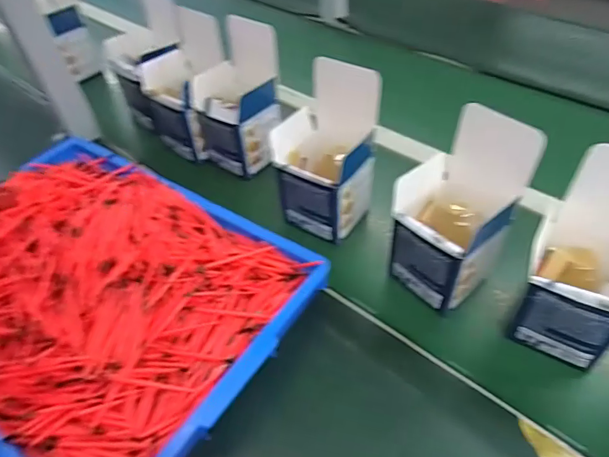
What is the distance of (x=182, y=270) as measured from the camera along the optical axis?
0.43m

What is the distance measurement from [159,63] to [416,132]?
546mm

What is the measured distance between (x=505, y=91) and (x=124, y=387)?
0.80m

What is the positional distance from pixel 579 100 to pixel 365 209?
485mm

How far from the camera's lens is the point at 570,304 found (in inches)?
13.86

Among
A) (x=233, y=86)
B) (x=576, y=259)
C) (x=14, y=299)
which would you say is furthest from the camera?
(x=233, y=86)

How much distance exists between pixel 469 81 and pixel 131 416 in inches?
31.53

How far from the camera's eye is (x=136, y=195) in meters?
0.50

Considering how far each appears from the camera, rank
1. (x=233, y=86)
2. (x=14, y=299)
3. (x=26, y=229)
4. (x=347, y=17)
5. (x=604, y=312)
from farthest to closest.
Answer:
(x=347, y=17), (x=233, y=86), (x=26, y=229), (x=14, y=299), (x=604, y=312)

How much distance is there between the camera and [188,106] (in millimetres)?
594

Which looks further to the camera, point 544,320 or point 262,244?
point 262,244

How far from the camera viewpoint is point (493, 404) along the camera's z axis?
374 mm

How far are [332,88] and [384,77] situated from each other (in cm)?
47.5

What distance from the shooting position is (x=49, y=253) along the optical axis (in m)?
0.43

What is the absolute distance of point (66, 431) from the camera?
348mm

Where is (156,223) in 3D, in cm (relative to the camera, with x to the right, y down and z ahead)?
(-15.3, -0.5, 46.6)

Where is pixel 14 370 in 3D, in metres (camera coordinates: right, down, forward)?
(-0.240, 0.118, 0.380)

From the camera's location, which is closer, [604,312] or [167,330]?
[604,312]

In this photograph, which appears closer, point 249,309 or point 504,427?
point 504,427

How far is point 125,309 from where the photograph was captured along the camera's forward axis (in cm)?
41.4

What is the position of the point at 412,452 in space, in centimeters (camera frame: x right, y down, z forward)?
(9.1, 18.6, 35.9)

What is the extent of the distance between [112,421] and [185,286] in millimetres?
128

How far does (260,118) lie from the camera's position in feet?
1.94
